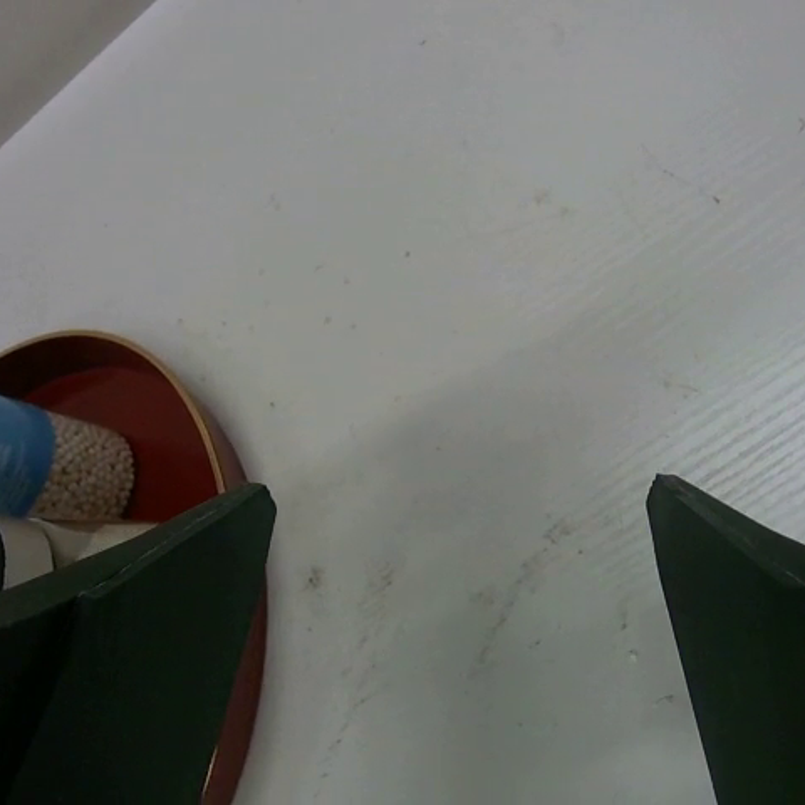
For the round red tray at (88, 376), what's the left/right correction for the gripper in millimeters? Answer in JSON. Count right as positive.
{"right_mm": -201}
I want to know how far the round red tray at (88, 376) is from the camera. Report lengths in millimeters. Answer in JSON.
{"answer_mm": 345}
